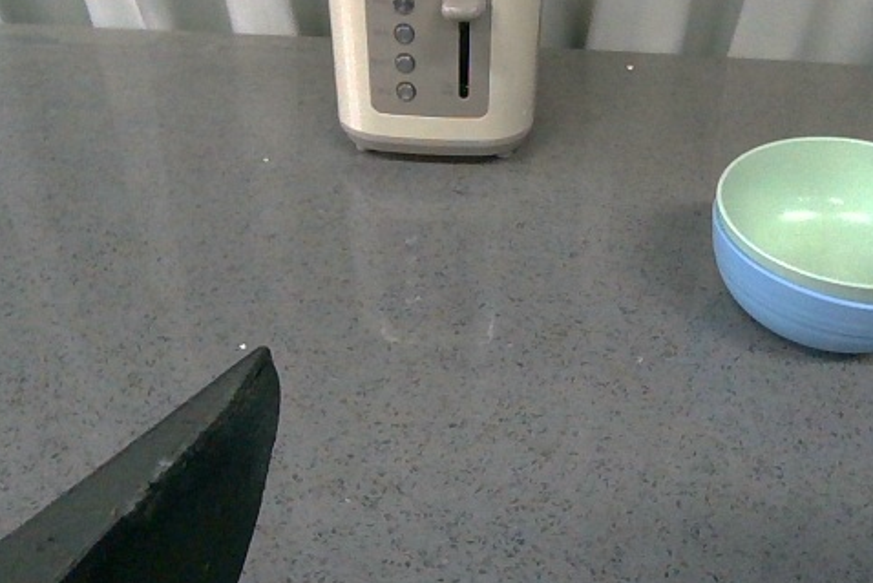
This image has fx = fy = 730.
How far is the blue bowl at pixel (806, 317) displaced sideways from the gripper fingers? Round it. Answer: Looks like 14 cm right.
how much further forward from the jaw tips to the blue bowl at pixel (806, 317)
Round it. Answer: Roughly 20 cm ahead of the tips.
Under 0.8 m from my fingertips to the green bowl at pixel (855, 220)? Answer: yes
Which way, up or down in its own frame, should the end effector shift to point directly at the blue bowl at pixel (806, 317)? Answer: To aim directly at the blue bowl at pixel (806, 317), the end effector must shift, in its own frame, down.
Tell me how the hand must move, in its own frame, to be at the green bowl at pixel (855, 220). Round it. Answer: The gripper should go 20 cm right, 15 cm down and 30 cm forward.
